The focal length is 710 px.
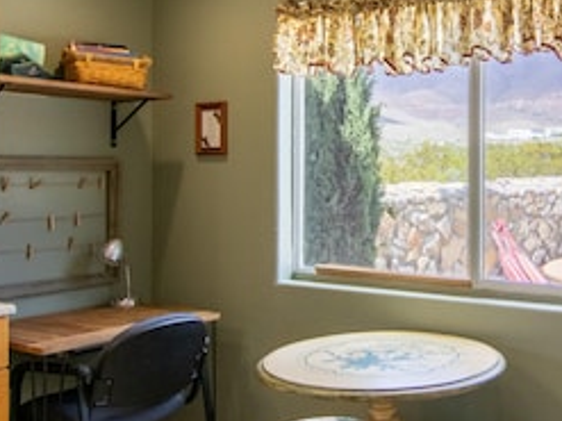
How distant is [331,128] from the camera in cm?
324

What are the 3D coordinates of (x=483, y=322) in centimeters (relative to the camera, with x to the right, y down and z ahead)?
(75, 42, 257)

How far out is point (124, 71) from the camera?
3353 millimetres

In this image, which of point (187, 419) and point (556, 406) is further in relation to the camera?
point (187, 419)

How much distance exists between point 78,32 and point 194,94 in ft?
1.87

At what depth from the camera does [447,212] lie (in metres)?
2.80

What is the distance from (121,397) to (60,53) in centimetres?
161

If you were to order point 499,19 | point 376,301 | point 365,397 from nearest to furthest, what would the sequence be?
point 365,397 < point 499,19 < point 376,301

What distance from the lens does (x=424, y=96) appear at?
2.88 m

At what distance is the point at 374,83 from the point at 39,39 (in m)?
1.50

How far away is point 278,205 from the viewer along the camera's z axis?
3.31 meters

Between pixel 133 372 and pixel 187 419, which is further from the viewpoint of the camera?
pixel 187 419

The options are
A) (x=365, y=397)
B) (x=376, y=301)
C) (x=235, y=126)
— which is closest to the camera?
(x=365, y=397)

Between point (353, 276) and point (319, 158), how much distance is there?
0.58 m

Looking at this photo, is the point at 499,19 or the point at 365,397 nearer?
the point at 365,397

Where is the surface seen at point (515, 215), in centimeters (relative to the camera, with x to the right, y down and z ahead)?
(89, 2, 259)

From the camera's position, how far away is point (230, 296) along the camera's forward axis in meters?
3.51

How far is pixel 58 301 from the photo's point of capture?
11.7 feet

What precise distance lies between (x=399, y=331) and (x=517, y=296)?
1.69 ft

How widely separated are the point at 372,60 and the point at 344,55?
0.14 metres

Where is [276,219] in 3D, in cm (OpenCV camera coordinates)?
(0, 4, 331)

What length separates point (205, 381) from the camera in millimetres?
3273

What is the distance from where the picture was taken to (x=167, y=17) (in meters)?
3.79
